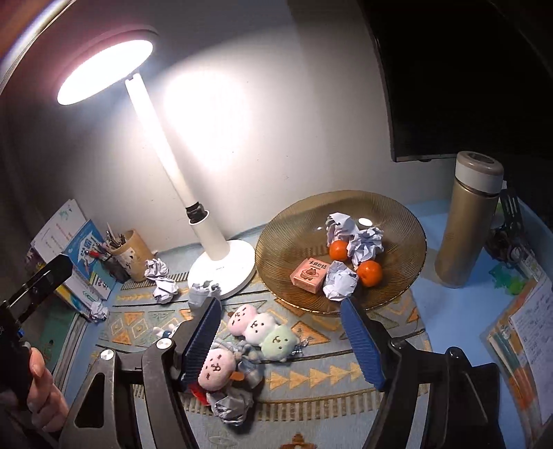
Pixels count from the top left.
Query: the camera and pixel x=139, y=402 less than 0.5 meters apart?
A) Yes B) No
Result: A
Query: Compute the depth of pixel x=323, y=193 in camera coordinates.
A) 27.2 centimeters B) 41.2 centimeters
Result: B
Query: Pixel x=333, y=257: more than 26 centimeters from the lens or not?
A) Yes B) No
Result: A
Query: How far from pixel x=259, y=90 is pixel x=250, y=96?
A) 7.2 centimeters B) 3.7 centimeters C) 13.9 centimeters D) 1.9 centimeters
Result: D
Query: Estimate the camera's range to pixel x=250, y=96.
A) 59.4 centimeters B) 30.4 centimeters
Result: B
